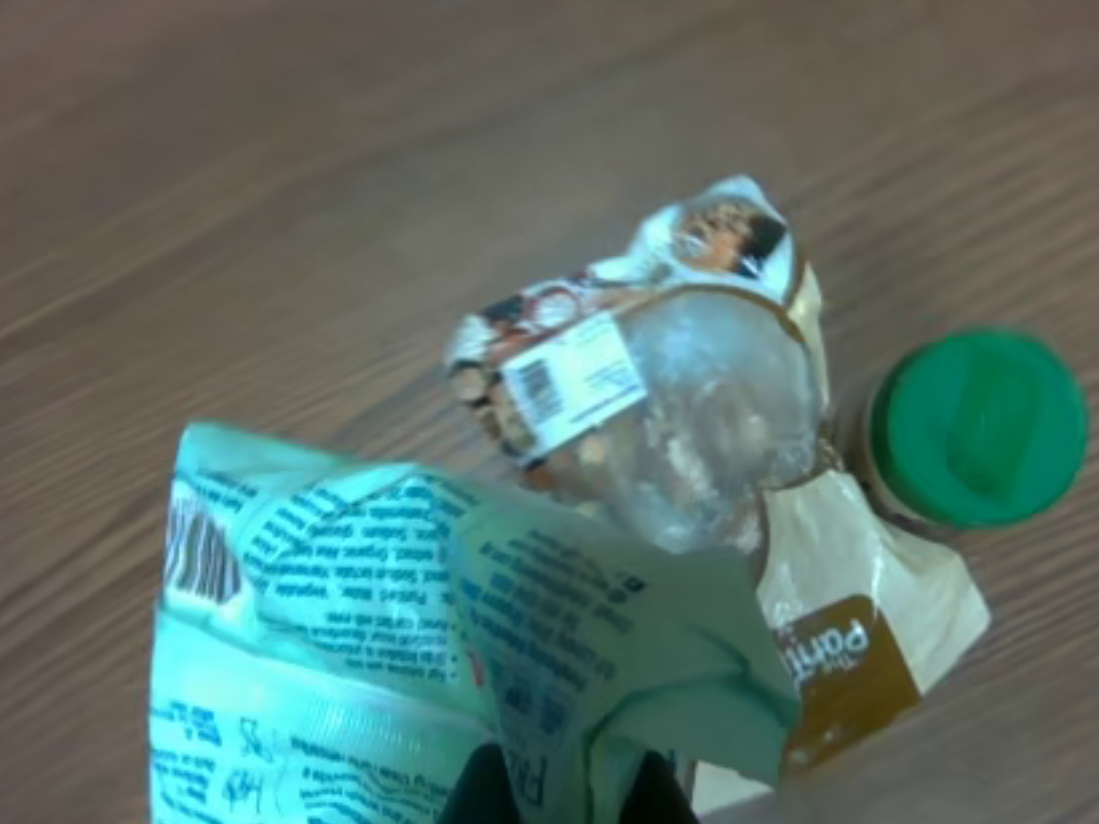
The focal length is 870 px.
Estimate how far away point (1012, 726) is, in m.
0.349
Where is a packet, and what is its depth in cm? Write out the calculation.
Position in the image: (637, 373)
Edge pixels: (596, 262), (857, 738)
Apparent span = √((857 − 596)² + (738 − 262)²) = 543 px
Real span ≈ 20.7 cm
Depth = focal length × real span ÷ apparent span = 870 × 20.7 ÷ 543 = 33.2 cm
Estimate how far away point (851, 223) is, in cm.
35.9
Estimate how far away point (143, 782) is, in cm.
36.9
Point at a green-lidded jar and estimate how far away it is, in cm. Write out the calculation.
Position in the image: (963, 442)
Edge pixels: (963, 333), (963, 525)
Apparent span = 525 − 333 = 192 px
Real span ≈ 6.1 cm
Depth = focal length × real span ÷ apparent span = 870 × 6.1 ÷ 192 = 27.6 cm
